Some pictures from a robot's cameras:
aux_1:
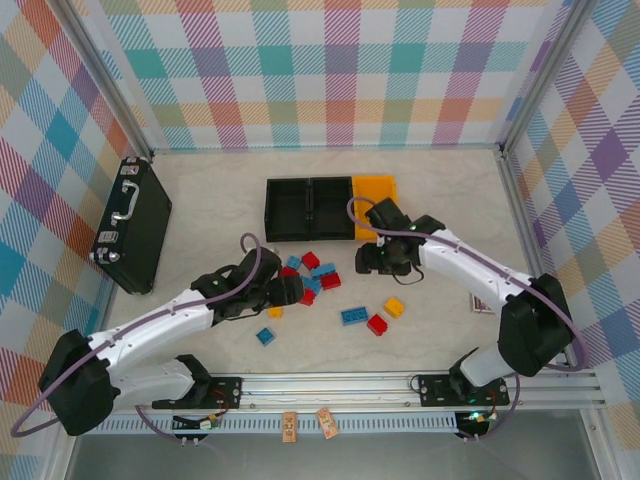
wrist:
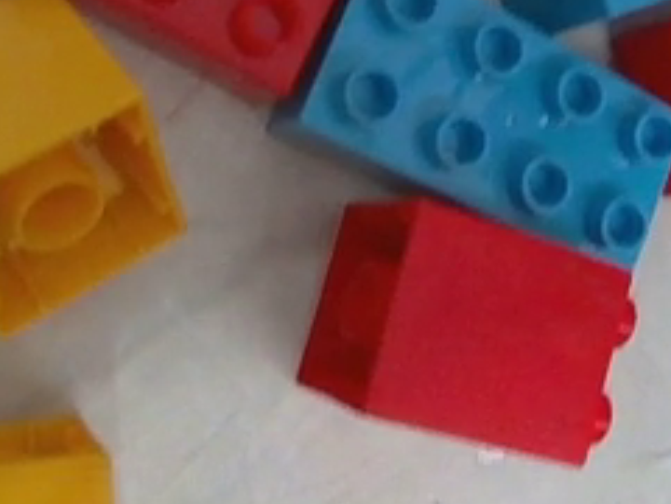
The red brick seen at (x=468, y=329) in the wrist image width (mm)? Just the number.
31
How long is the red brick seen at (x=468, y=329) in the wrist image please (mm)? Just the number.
48
